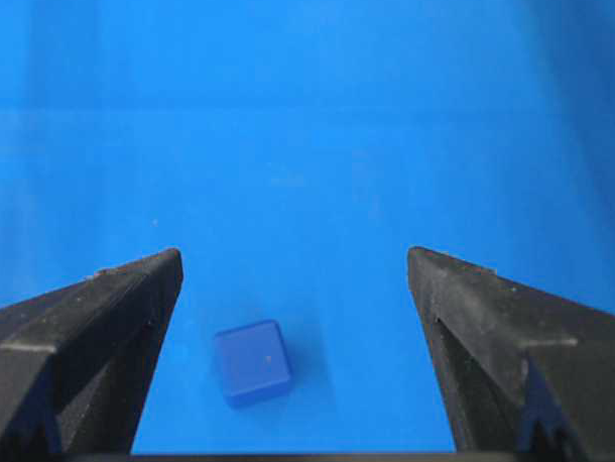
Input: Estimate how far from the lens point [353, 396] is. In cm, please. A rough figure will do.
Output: 42 cm
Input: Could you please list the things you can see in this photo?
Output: Dark gripper fingers, blue square object, blue surface
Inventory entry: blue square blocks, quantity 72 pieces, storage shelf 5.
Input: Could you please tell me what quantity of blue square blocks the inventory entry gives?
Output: The entry gives a quantity of 72 pieces.
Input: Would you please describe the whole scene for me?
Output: Two dark gripper fingers reach in from the lower left and lower right corners over a bright blue surface. A darker blue, square object lies on the surface between them. The rest of the surface looks mostly bare, with a faint line running across its upper part.
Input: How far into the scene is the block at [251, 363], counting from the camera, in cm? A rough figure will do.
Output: 38 cm
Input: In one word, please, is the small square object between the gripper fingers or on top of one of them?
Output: Between
